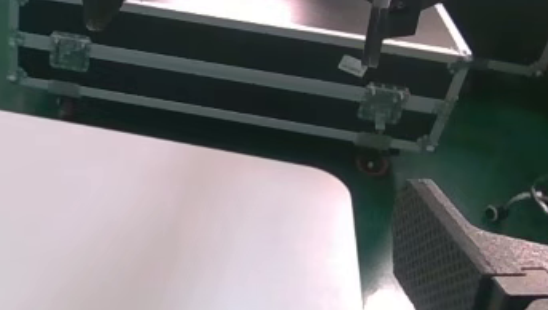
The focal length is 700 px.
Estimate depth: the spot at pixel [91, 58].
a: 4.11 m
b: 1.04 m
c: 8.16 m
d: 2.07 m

d

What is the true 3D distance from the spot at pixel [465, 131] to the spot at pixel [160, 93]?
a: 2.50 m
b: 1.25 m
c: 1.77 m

b

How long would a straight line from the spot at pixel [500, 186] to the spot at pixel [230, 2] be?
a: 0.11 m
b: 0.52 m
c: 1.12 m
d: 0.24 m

c

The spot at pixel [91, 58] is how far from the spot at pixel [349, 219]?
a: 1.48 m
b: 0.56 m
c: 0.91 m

a

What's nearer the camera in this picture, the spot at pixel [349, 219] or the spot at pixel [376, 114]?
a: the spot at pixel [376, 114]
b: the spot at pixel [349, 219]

b

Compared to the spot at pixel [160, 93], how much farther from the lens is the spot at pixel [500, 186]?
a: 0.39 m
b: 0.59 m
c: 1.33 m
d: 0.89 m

a

